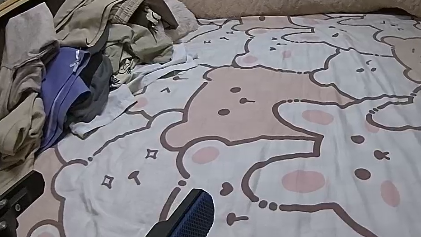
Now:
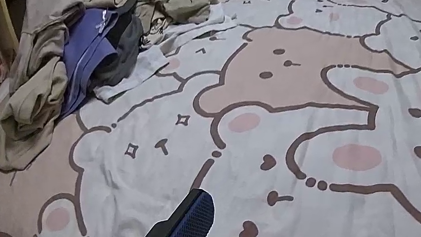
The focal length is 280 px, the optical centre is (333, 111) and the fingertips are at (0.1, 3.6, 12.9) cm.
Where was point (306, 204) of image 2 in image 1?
[260, 223]
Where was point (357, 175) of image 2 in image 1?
[303, 196]
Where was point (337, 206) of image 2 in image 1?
[286, 223]
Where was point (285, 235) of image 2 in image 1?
out of view
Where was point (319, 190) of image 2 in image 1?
[270, 210]
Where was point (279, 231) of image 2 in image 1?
out of view
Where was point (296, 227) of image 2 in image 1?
out of view
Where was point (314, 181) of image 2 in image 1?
[265, 203]
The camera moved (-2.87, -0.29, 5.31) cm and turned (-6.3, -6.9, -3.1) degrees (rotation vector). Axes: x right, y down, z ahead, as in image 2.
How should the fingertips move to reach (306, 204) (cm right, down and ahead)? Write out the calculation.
Match in image 1: (260, 223)
Lens distortion: too large to triangulate
Depth ≈ 29.7 cm
Right of the camera ≈ -3.0 cm
Down from the camera ≈ 10.3 cm
Offset = (right, down, depth) − fingertips = (-3.0, 10.3, 29.7) − (0.1, 3.6, 12.9) = (-3.1, 6.7, 16.8) cm
Between the fingers? no
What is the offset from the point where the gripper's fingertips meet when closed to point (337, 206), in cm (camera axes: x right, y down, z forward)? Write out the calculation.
Match in image 1: (286, 223)
Lens distortion: too large to triangulate
Depth ≈ 29.7 cm
Right of the camera ≈ 0.4 cm
Down from the camera ≈ 10.5 cm
Offset = (right, down, depth) − fingertips = (0.4, 10.5, 29.7) − (0.1, 3.6, 12.9) = (0.3, 6.9, 16.8) cm
Between the fingers? no
